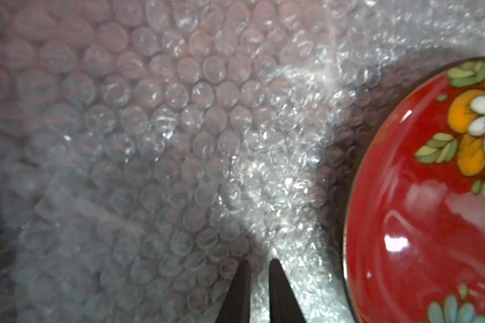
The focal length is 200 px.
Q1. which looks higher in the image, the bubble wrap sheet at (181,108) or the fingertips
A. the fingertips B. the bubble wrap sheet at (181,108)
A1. B. the bubble wrap sheet at (181,108)

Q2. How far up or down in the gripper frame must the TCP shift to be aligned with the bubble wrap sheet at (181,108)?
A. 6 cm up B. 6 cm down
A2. A. 6 cm up

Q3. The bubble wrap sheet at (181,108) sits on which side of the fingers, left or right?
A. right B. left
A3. B. left

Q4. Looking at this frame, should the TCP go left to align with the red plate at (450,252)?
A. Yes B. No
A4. B. No

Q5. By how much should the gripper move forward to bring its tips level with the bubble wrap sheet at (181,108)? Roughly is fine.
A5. 3 cm

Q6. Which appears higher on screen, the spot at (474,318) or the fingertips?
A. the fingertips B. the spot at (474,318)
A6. A. the fingertips

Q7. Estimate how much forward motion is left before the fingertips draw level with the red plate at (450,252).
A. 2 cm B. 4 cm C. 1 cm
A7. A. 2 cm

